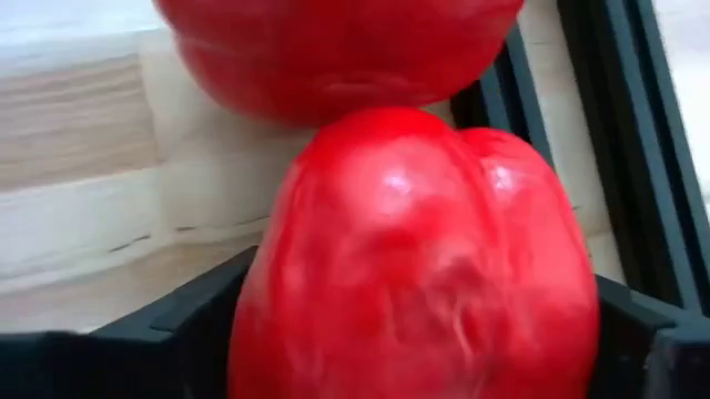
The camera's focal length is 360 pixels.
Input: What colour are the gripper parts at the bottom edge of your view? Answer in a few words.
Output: They are black.
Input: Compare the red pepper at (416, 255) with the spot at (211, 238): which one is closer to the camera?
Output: the red pepper at (416, 255)
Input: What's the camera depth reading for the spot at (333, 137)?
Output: roughly 0.07 m
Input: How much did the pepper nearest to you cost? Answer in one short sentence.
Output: I can't tell its price from the photo.
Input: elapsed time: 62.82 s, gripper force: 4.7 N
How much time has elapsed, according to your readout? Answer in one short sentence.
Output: The elapsed time is 62.82 s.
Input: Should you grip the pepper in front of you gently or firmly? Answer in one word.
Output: Gently
